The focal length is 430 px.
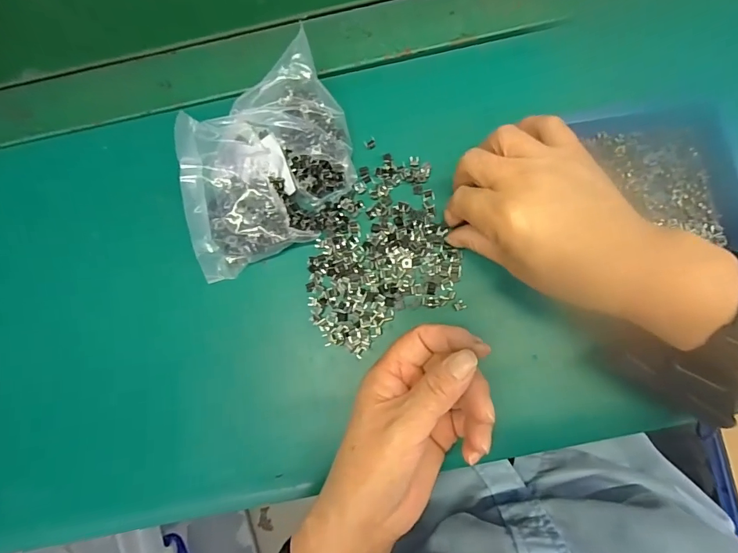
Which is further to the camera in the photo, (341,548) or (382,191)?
(382,191)

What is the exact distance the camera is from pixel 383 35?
330 millimetres

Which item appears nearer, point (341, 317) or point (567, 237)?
point (567, 237)

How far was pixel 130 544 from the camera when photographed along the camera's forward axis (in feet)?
2.173

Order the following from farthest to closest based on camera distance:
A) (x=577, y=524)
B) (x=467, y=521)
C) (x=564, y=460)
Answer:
(x=564, y=460) > (x=467, y=521) > (x=577, y=524)

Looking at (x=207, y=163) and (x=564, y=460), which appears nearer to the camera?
(x=207, y=163)

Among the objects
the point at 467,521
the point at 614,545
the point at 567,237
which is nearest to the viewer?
the point at 567,237

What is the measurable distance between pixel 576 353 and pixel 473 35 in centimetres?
25.3

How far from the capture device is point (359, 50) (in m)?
0.333

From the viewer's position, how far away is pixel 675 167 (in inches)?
11.54

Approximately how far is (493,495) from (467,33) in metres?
0.378

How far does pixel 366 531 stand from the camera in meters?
0.236

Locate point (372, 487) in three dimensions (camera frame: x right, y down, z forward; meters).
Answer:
(0.002, 0.111, 0.231)

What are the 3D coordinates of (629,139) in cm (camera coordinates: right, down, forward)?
(19.0, -10.0, 30.2)

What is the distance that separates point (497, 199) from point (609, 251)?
6.4cm

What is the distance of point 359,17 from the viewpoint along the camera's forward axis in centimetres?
33.7

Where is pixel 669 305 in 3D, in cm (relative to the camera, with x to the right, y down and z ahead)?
(15.3, 1.5, 21.3)

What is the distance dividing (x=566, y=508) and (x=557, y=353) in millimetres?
108

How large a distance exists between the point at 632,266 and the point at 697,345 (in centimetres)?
5.5

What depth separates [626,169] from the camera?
29.6cm

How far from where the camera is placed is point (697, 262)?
0.692 feet

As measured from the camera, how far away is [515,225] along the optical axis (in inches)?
9.00

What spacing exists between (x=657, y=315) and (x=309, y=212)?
0.747ft
